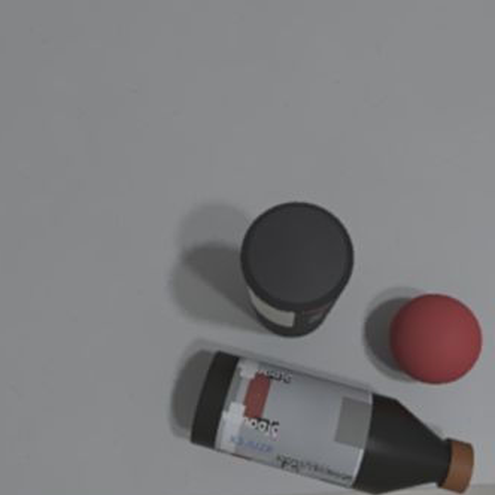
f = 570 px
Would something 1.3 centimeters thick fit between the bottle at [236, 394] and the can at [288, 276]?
Yes.
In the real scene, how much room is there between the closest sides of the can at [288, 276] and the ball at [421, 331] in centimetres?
3.9
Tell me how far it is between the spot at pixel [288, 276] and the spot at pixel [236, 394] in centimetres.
9.7
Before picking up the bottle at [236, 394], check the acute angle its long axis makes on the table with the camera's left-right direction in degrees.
16
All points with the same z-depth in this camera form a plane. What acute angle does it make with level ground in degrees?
15
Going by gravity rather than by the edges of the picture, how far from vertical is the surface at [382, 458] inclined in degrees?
78
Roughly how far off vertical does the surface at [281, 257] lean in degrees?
90
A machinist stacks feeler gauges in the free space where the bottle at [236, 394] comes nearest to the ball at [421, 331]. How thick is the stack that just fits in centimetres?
1.6
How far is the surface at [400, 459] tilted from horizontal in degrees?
28
